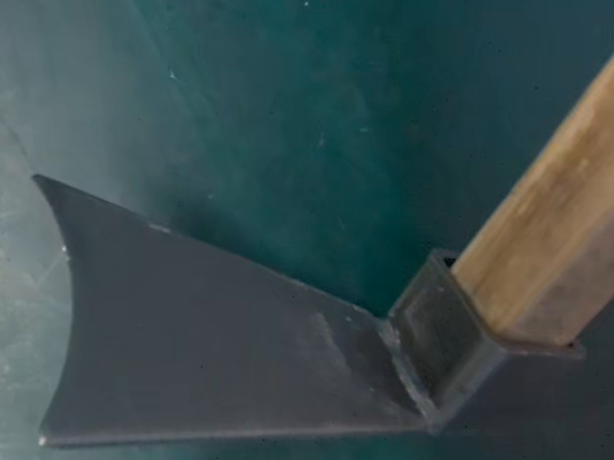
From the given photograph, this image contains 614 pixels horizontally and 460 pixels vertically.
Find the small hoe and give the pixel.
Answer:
(214,340)

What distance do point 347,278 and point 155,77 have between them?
80 millimetres

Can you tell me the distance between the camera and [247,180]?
190 mm

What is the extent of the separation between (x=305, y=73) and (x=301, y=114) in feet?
0.04

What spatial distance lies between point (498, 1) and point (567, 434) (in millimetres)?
124

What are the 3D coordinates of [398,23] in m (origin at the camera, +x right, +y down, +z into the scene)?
(0.025, -0.059, 0.200)

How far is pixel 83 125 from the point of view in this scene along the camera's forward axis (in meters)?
0.18

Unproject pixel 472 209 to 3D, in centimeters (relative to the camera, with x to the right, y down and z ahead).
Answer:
(4.6, -0.7, 20.9)

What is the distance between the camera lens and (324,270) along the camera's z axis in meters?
0.20

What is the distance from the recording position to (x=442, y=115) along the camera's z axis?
0.672ft

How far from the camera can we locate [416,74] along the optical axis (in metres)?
0.20

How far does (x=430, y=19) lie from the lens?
0.664 feet

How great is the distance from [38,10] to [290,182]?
89mm

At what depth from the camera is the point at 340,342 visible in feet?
0.59

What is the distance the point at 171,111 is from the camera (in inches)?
7.20
